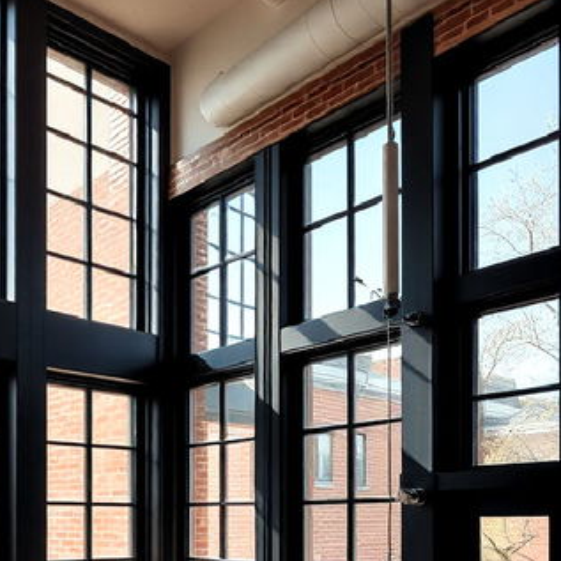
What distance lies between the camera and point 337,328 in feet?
15.7

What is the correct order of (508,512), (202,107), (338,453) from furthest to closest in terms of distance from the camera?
(202,107)
(338,453)
(508,512)

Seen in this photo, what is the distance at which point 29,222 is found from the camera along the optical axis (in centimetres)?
509

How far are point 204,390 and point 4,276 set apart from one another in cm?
161

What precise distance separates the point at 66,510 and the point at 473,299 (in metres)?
2.93

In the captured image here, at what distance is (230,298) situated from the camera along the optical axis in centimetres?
568

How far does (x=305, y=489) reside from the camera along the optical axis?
16.1 ft

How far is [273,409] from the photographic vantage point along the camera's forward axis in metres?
5.02

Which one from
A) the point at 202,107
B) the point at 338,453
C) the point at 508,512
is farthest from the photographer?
the point at 202,107

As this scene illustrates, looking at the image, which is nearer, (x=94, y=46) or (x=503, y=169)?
(x=503, y=169)

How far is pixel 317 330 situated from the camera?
193 inches

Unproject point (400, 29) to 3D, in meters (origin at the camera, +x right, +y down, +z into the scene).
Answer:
(0.63, -1.31, 4.67)

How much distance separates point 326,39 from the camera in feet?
15.7

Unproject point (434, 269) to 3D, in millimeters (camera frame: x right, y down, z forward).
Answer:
(790, -34, 4315)

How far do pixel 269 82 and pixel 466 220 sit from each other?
61.0 inches

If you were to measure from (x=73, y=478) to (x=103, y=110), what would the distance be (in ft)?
8.73

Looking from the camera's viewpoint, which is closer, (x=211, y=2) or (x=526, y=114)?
(x=526, y=114)

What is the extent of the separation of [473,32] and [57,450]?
3.46m

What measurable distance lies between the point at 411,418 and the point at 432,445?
0.20 meters

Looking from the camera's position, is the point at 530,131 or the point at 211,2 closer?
the point at 530,131

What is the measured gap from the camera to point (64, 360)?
16.9 ft

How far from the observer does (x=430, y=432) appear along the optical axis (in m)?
4.14

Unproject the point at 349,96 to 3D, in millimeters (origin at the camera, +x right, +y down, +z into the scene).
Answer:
(385, -1031, 4955)
